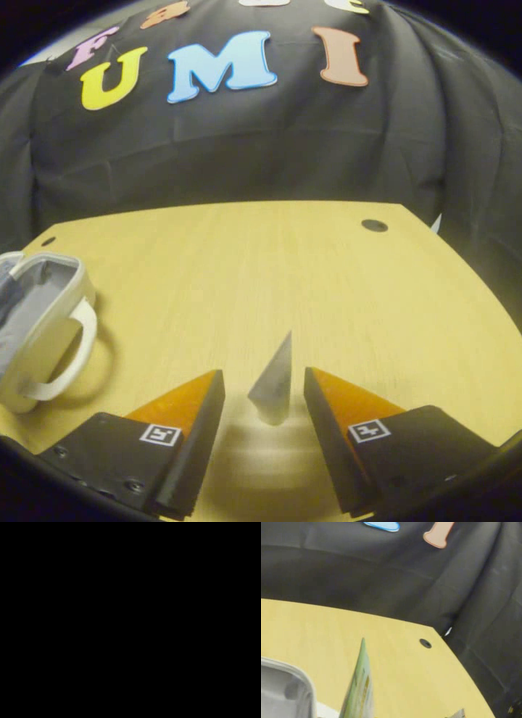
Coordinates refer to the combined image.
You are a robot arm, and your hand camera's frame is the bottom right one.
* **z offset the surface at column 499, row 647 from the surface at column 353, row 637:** 11.3 inches.
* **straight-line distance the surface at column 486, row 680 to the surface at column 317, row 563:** 45.9 inches.
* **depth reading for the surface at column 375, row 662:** 19.8 inches.
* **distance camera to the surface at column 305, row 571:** 29.6 inches.
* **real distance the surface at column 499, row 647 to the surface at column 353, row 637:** 31.9 inches.
